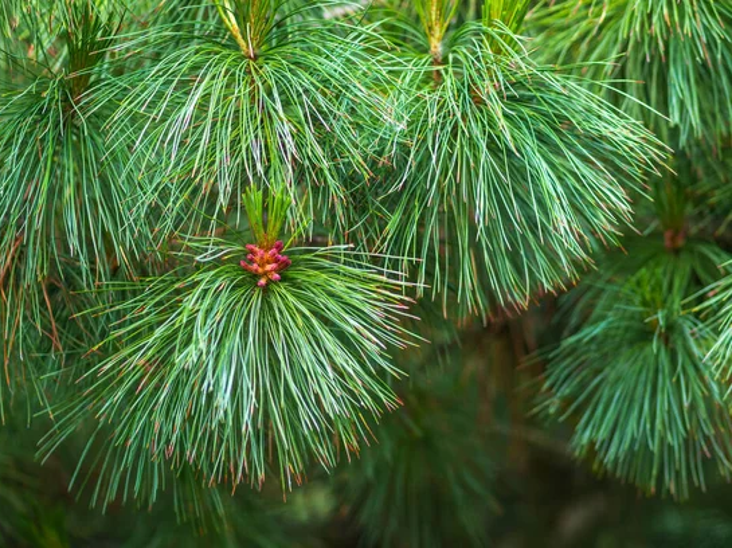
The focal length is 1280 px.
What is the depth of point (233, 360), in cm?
59.6
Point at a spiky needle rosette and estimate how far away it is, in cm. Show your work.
Position in the image: (245, 366)
Edge pixels: (49, 441), (398, 323)
Span in pixels = sqrt((398 - 49)**2 + (441 - 323)**2) = 368 px
Actual span ~ 18.0 cm
Depth = focal length * actual span / span in pixels = 1280 * 18.0 / 368 = 62.6 cm
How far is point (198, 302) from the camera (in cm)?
61.2
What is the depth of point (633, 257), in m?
0.801
